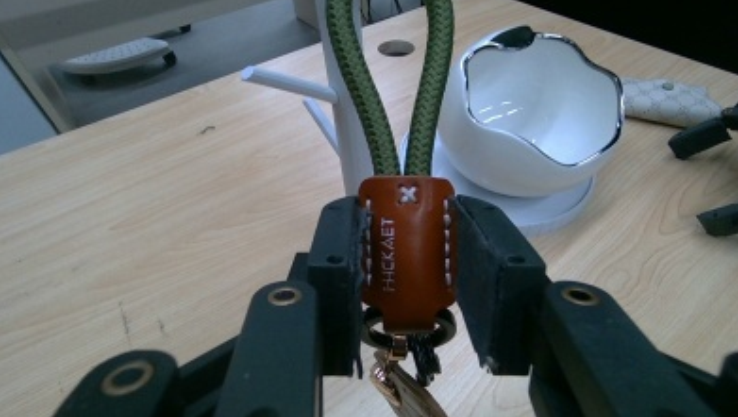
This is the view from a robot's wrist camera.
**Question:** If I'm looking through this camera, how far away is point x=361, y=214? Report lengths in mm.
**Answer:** The depth is 96 millimeters.

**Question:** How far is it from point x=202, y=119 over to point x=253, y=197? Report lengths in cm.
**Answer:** It's about 14.8 centimeters.

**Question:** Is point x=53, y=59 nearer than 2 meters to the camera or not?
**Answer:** Yes.

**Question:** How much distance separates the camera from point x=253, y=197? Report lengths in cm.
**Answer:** About 36.1 centimeters.

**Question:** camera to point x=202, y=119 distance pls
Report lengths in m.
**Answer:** The depth is 0.448 meters.

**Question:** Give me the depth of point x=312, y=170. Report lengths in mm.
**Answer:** Looks like 381 millimeters.

